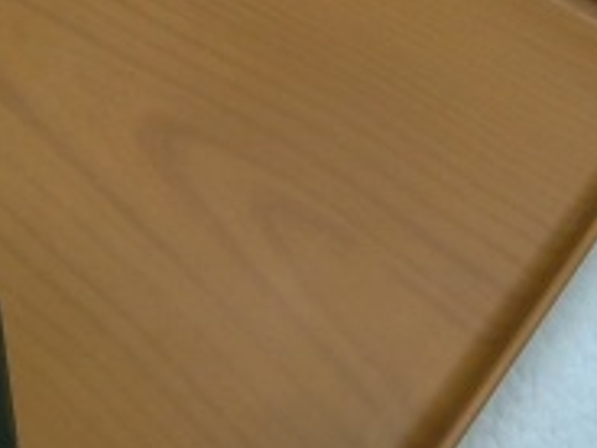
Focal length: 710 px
### Tell me: point (x=559, y=124) or point (x=365, y=303), which is nearer the camera?
point (x=365, y=303)

### how far away is point (x=196, y=206) from the camera in this shot
I need it in cm.
around 18.4 centimetres

### Range to point (x=313, y=430)? I need it in cm.
around 15.8 centimetres

